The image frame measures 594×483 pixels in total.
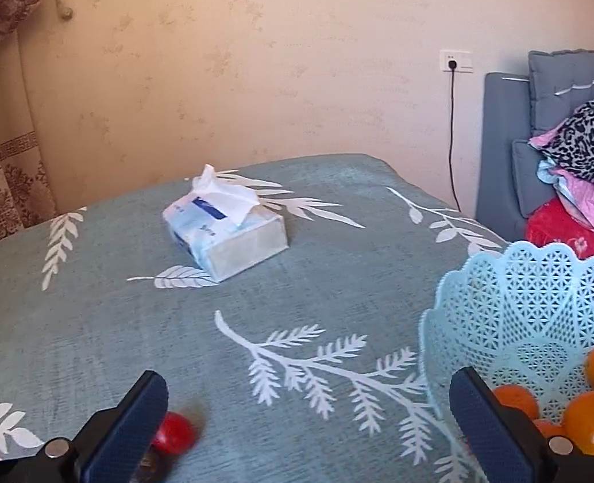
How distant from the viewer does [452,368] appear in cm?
21.1

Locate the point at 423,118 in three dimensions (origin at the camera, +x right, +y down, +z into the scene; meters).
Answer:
(0.491, -0.495, 1.280)

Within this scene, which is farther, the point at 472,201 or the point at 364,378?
the point at 472,201

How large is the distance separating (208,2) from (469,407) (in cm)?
117.0

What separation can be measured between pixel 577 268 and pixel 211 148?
3.461 feet

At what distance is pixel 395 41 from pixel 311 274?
44.79 inches

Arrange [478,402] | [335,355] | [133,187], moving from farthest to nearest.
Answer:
[133,187]
[335,355]
[478,402]

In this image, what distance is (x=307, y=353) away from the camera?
0.261 m

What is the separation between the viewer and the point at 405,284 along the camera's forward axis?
32.0 centimetres

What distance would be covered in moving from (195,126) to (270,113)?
248 millimetres

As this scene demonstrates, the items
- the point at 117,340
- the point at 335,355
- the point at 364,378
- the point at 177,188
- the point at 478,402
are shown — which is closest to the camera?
the point at 478,402

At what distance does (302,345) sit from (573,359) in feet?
0.728

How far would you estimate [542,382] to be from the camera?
0.646ft

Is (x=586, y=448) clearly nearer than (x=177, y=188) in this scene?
Yes

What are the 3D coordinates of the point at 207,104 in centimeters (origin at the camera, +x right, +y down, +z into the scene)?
(-28.0, -43.2, 103.3)

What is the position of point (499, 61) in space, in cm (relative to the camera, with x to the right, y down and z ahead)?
(89.4, -83.6, 125.6)

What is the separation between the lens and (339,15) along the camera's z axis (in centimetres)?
102.0

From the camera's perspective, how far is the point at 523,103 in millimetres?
1238

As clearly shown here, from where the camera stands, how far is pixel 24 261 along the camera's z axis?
0.406m

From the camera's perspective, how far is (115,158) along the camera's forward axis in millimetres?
1002

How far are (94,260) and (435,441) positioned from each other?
1.372 ft

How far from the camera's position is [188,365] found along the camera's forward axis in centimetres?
25.8
